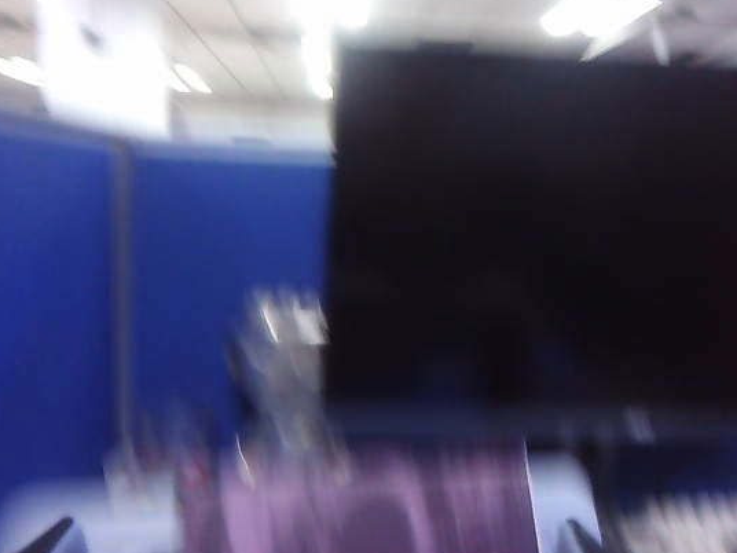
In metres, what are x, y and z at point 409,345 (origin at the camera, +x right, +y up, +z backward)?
(0.037, -0.064, -0.572)

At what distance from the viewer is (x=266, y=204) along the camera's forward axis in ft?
2.318

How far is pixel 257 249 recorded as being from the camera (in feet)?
2.343

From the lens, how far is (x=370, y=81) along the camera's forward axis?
0.531m

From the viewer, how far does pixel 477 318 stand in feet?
1.880

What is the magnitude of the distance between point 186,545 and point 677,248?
509 millimetres

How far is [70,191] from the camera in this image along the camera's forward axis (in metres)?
0.571

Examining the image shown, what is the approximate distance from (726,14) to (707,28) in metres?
0.129

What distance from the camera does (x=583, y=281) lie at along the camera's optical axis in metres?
0.575

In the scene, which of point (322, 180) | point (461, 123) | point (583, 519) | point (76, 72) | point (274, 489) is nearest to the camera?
point (274, 489)

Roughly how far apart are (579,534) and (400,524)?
172 mm

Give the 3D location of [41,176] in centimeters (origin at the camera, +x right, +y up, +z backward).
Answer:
(-26.4, 8.1, -51.2)

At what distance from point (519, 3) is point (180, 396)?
9.211ft

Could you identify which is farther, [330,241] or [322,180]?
[322,180]

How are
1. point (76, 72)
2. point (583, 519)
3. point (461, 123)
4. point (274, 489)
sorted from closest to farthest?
point (274, 489) < point (583, 519) < point (461, 123) < point (76, 72)

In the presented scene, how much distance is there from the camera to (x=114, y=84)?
285.7cm

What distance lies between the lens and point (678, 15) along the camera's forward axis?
9.523 ft

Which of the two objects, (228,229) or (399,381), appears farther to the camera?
(228,229)

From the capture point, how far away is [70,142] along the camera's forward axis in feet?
1.865

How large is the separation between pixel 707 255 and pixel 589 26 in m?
2.942

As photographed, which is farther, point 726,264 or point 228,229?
point 228,229

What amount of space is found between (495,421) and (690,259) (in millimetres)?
237

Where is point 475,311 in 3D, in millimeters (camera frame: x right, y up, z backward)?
(98, -32, -572)
